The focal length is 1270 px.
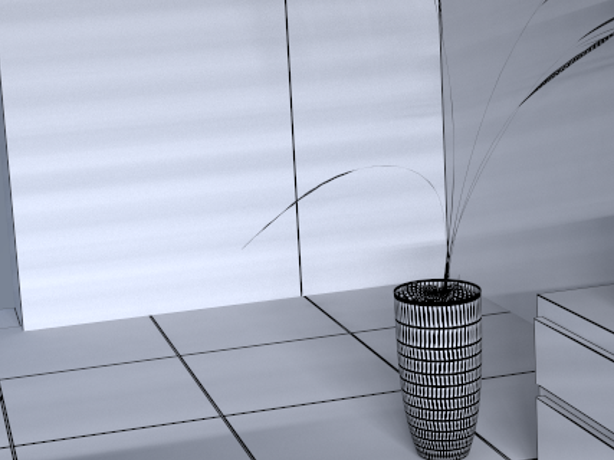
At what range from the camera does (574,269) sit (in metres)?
4.10

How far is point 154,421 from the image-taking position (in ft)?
12.0

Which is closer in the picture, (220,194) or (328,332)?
(328,332)

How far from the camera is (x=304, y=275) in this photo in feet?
16.0

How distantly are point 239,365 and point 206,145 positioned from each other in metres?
0.94

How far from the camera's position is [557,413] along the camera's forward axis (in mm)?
3059

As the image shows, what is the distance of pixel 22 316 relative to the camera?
15.0 ft

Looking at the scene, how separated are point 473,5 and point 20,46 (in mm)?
1619

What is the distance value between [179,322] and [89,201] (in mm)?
547

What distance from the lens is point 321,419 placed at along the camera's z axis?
363 centimetres

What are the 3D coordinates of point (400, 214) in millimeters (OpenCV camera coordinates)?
(357, -61, 4956)

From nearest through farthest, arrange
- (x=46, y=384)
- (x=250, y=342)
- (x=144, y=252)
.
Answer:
(x=46, y=384)
(x=250, y=342)
(x=144, y=252)

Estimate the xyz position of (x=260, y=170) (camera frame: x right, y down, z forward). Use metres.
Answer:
(-0.17, -0.22, 4.75)

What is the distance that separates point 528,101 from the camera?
14.0ft

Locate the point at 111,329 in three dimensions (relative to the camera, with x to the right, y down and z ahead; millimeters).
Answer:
(-708, 361, 4564)

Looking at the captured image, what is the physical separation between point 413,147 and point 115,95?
118 centimetres

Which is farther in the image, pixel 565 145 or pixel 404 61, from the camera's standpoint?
pixel 404 61

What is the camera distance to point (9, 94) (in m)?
4.41

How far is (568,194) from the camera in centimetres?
407

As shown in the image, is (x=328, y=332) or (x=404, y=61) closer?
(x=328, y=332)

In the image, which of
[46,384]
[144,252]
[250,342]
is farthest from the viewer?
[144,252]

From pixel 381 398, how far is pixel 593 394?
983 millimetres

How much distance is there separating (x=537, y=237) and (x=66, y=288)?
1679 mm
